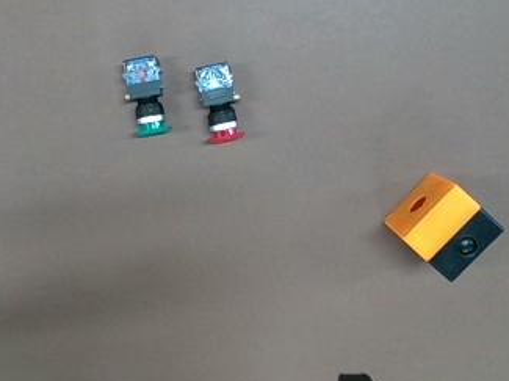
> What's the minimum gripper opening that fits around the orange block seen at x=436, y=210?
I'd say 7.1 cm.
